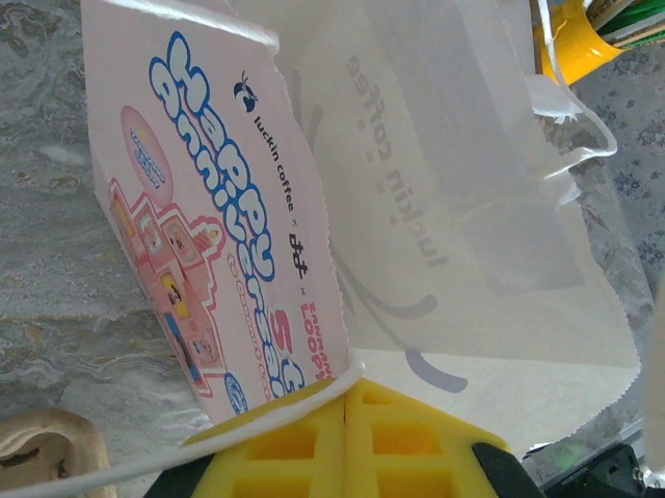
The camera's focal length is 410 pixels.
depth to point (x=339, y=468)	6 cm
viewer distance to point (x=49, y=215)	33 cm
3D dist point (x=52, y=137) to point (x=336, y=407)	38 cm
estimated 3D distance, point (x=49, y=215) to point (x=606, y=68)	78 cm
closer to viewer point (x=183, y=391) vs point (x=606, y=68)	Point (x=183, y=391)
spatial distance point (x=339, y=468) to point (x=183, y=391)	33 cm
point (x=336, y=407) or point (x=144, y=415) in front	Point (x=336, y=407)
